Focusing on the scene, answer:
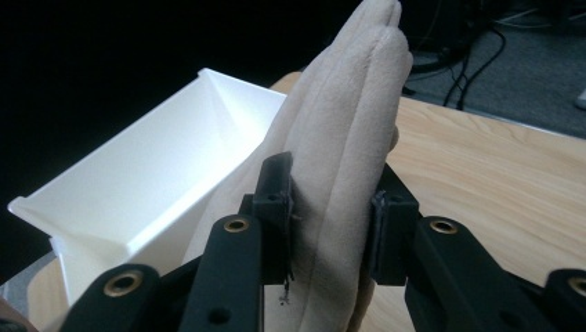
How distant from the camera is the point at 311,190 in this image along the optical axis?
84mm

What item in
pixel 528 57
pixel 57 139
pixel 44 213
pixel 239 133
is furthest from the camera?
pixel 528 57

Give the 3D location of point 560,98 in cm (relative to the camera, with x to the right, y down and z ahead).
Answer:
(102.5, -25.5, 114.2)

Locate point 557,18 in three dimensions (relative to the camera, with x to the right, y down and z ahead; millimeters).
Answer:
(1245, -690, 1405)

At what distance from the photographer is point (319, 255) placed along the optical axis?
84 mm

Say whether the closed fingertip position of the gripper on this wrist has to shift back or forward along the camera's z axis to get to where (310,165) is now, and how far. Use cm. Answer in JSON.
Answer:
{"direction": "back", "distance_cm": 2.7}

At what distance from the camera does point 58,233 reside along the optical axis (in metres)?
0.374

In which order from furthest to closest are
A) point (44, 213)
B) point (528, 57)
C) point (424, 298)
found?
point (528, 57), point (44, 213), point (424, 298)

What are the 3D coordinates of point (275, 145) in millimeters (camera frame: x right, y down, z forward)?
(-7, -8, 120)

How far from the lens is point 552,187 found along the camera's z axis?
0.981ft

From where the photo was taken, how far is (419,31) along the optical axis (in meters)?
1.329

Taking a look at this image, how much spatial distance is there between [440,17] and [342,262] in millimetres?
1508

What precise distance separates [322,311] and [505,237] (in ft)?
0.905

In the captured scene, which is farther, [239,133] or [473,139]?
[239,133]

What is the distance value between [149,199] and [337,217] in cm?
42.0

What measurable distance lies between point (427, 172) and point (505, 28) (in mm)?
1670

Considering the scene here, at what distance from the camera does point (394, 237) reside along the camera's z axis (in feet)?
0.253

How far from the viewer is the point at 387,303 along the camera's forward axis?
0.906ft

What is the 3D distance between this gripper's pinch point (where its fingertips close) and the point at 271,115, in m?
0.250

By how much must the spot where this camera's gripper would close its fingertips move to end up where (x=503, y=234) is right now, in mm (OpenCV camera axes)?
(192, 59, 171)

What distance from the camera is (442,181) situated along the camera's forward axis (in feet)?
1.128

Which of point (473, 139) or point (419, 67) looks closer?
point (473, 139)

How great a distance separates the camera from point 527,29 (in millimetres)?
1480

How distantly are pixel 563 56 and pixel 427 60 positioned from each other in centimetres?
53.6

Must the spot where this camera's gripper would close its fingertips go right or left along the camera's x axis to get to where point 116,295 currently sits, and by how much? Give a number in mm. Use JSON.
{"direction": "left", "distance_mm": 41}

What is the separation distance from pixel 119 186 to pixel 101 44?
423 millimetres

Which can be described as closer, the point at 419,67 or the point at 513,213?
the point at 513,213
